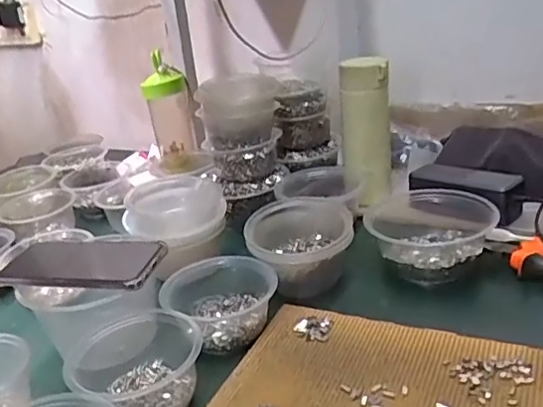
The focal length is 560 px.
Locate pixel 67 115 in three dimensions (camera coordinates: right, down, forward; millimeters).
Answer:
(-495, -214, 1344)

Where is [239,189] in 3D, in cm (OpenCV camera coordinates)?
(-4.2, -1.9, 74.4)

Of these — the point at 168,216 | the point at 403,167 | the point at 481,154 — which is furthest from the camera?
the point at 403,167

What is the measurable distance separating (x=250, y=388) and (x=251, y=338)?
7.0cm

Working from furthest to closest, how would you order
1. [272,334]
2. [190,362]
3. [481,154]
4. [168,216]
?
1. [481,154]
2. [168,216]
3. [272,334]
4. [190,362]

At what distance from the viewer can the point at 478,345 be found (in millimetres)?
488

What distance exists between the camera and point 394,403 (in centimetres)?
44.6

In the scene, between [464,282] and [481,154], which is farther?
[481,154]

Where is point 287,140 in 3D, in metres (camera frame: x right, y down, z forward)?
(0.023, -0.092, 0.827)

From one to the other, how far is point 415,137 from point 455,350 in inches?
18.62

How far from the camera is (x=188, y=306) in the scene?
60.7 cm

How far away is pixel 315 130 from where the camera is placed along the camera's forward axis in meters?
0.828

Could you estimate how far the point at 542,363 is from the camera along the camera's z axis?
1.511ft

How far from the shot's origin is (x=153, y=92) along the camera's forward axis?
902 millimetres

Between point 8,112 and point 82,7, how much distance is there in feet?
1.515

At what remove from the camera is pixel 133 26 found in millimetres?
1102

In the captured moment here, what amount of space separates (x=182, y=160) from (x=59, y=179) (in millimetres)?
211

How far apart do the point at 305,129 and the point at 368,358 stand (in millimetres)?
407

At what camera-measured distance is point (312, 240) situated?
65.1cm

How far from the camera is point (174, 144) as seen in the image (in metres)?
0.964

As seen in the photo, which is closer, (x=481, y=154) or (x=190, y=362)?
(x=190, y=362)

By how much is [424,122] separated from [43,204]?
2.041 ft

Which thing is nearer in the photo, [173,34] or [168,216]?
[168,216]
